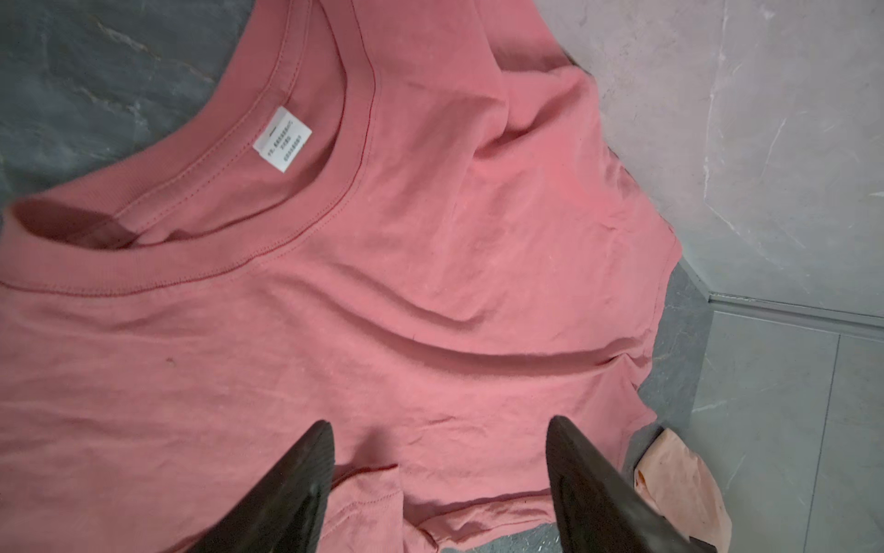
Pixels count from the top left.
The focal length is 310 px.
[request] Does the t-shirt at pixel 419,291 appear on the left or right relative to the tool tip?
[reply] left
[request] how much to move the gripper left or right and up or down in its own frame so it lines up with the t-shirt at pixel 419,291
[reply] left: 1.4 cm, down: 3.2 cm
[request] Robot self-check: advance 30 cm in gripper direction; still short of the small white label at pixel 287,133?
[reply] no
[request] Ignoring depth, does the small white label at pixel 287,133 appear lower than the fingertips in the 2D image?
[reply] no
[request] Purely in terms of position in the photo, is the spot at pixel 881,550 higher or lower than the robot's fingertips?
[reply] lower
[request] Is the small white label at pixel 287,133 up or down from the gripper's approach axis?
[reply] up
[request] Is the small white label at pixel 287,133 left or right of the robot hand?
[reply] left
